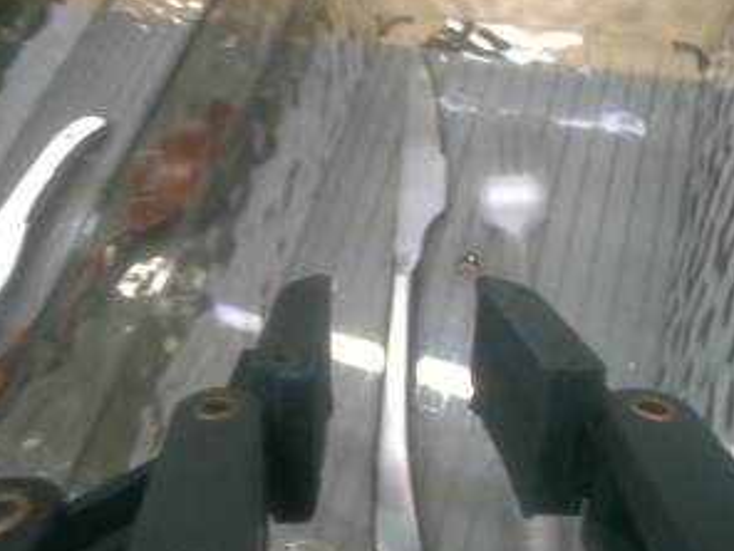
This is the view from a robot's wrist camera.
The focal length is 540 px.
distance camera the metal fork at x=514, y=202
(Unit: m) ~0.227 metres
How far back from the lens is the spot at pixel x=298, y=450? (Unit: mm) ~75 millimetres
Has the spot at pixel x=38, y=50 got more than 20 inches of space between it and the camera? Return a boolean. false
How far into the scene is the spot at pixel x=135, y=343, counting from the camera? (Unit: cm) ~19.8 centimetres
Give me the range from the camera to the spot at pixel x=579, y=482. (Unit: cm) ~7.4 centimetres
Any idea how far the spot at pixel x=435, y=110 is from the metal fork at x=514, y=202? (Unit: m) ~0.060 metres
